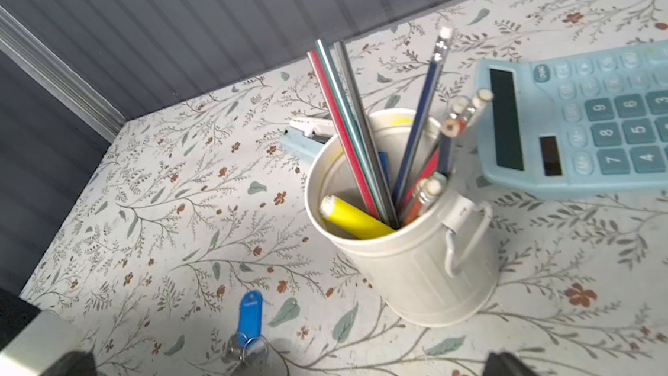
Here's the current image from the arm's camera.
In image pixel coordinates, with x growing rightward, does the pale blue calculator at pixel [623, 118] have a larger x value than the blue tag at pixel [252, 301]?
yes
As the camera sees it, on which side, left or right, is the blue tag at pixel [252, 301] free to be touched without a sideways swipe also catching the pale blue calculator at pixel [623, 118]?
left
